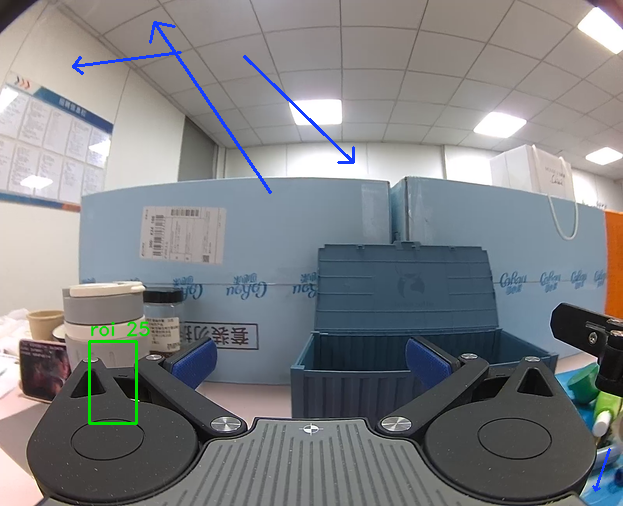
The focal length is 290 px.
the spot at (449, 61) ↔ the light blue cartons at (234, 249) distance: 2.652 m
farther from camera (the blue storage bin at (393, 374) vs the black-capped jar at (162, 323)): the black-capped jar
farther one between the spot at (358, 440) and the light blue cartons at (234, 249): the light blue cartons at (234, 249)
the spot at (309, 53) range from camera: 1.959 m
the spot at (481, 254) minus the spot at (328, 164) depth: -3.640 m
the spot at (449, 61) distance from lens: 1.838 m
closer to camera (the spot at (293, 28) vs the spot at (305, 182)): the spot at (305, 182)
